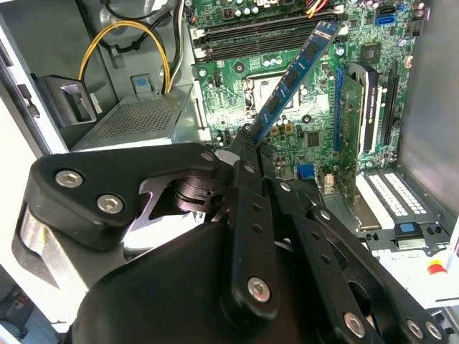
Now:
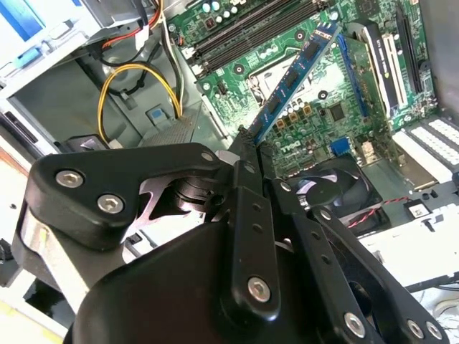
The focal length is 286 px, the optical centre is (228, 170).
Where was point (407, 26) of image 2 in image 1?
[395, 84]
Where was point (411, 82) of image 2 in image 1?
[382, 133]
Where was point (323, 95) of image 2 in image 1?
[306, 119]
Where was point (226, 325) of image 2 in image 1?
on the gripper
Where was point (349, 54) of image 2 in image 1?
[342, 90]
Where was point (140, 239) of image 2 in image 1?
hidden
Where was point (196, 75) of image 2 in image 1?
[196, 58]
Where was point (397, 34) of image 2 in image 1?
[386, 88]
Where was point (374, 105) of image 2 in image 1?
[349, 143]
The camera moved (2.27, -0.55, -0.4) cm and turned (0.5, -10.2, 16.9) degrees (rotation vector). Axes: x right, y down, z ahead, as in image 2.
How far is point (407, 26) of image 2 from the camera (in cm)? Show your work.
Match in image 1: (395, 84)
Lens distortion: small
Without the rotation = (395, 84) rotated by (-0.5, 10.2, -16.9) degrees = (432, 18)
Disparity in x = 432 − 407 = 25 px
Pixels from centre = 432 − 228 = 204 px
Depth = (focal length × move right − pixels from centre × move ahead) / disparity = (286 × 2.27 − 204 × (-0.4)) / 25 = (649.22 − (-81.6)) / 25 = 730.82 / 25 = 29.2 cm
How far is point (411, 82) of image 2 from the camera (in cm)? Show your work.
Match in image 1: (382, 133)
Lens distortion: small
Without the rotation = (382, 133) rotated by (-0.5, 10.2, -16.9) degrees = (434, 75)
Disparity in x = 434 − 411 = 23 px
Pixels from centre = 434 − 228 = 206 px
Depth = (focal length × move right − pixels from centre × move ahead) / disparity = (286 × 2.27 − 206 × (-0.4)) / 23 = (649.22 − (-82.4)) / 23 = 731.62 / 23 = 31.8 cm
